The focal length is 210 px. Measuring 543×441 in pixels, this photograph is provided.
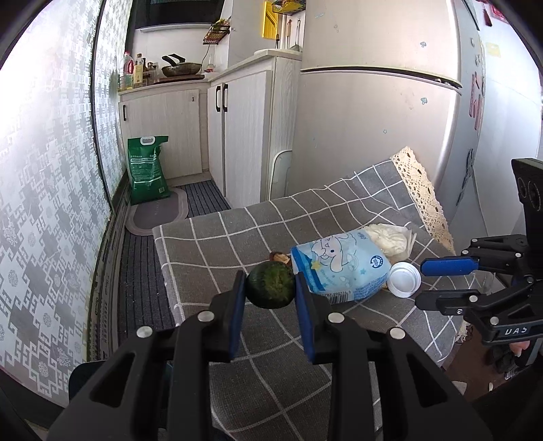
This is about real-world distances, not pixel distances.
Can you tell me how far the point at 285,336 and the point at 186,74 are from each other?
1605 millimetres

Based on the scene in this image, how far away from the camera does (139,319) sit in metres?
0.53

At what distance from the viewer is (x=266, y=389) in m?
0.08

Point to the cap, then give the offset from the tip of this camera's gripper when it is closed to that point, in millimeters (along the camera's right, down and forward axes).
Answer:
(403, 280), offset (113, 12, 15)

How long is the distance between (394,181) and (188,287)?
0.984 feet

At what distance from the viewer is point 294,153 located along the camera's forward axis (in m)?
0.56

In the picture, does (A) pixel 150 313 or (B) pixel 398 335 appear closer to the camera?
(B) pixel 398 335

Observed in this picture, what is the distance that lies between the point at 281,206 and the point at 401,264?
147 mm

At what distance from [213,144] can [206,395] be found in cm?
123.8

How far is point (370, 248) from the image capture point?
0.16 meters

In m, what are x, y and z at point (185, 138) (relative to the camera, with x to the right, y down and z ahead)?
(-0.548, -0.561, 1.202)

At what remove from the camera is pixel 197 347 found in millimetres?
60

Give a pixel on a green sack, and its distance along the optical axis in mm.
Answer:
(148, 170), 1087 mm

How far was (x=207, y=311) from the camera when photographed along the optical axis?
3.19 inches

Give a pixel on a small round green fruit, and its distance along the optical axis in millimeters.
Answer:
(270, 285), 108 millimeters

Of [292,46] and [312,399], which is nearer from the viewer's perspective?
[312,399]

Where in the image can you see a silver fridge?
(373, 119)

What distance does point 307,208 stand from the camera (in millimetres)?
250

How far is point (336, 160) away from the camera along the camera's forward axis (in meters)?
0.41

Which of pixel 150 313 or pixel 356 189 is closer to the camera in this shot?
pixel 356 189

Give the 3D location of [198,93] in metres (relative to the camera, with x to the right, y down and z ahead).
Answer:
(-0.449, -0.824, 1.068)
